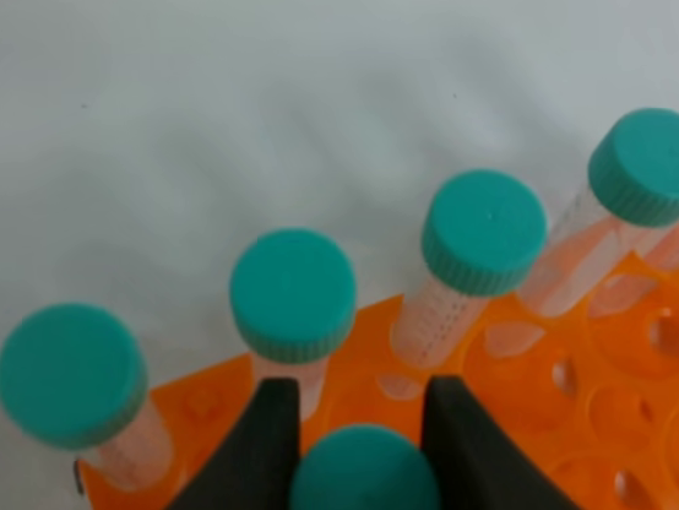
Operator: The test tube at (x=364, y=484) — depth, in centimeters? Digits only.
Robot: 10.2
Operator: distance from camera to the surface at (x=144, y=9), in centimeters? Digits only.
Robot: 30.8
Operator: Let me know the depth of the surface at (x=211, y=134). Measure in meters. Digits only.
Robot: 0.287
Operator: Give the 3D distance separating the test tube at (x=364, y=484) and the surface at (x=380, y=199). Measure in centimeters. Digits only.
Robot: 19.1
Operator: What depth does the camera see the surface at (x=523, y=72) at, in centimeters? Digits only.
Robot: 32.2
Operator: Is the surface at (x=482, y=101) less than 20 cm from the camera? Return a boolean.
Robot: False
